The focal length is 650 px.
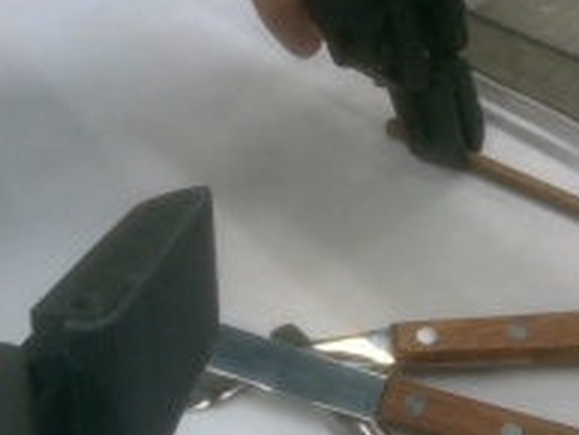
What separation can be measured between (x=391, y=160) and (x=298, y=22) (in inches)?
3.00

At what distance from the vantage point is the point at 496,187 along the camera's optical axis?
0.247 meters

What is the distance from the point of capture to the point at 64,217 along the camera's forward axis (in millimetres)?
279

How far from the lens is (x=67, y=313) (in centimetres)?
7.2

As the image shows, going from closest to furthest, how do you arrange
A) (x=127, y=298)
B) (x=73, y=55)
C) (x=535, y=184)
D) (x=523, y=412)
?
(x=127, y=298) → (x=523, y=412) → (x=535, y=184) → (x=73, y=55)

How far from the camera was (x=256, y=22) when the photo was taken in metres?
0.370

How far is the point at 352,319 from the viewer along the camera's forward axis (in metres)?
0.218

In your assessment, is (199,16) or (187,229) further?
(199,16)

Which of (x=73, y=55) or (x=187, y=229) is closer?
(x=187, y=229)

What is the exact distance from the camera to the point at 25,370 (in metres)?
0.069

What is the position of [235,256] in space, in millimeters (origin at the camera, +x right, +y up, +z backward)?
(-19, -14, -247)

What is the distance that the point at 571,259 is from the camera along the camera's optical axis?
21.7 centimetres

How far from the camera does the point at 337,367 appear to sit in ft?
0.630

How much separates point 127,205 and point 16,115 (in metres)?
0.102

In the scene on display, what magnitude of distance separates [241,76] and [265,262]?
127 millimetres

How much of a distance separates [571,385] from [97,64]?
0.950 feet

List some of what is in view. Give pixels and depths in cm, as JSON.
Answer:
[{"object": "knife", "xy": [481, 418], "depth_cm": 17.1}, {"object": "stick", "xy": [571, 202], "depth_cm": 23.1}, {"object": "fork", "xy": [514, 334], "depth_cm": 18.7}]

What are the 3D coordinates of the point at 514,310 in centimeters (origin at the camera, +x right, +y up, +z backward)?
(7.4, -3.0, -20.8)
